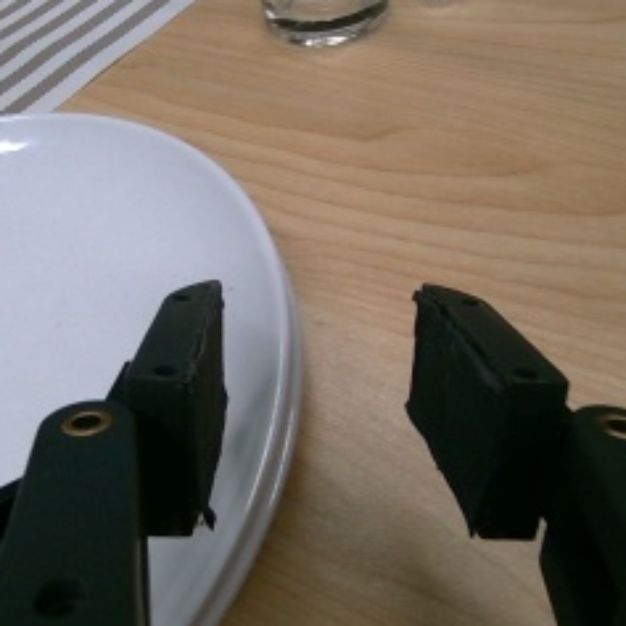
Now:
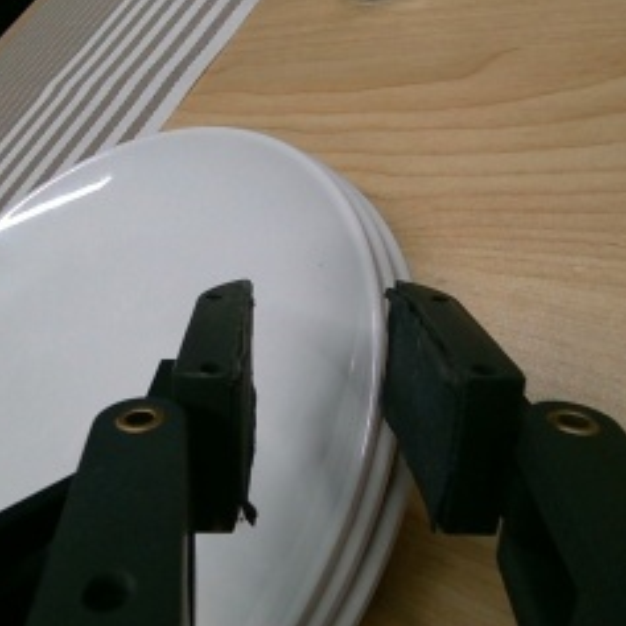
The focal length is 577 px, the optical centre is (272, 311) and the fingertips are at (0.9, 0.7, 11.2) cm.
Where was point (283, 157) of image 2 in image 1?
[202, 168]
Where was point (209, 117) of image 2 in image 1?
[114, 110]
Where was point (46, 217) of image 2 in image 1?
out of view
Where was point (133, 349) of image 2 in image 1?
[10, 337]
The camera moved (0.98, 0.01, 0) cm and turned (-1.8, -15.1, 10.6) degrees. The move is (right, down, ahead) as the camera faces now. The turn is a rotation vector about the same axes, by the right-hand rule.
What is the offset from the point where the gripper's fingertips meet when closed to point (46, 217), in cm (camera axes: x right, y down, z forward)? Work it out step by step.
In image 1: out of view, so can't triangulate
Depth by eye: about 23.2 cm
Right of the camera = (x - centre x) * depth / focal length = (46 - 272) * 23.2 / 577 = -9.1 cm
Down from the camera = (y - centre y) * depth / focal length = (217 - 311) * 23.2 / 577 = -3.8 cm
From the fingertips = (right, down, depth) - fingertips = (-9.1, -3.8, 23.2) - (0.9, 0.7, 11.2) = (-10.0, -4.5, 12.0) cm
If I closed now, would that point be between the fingertips? no
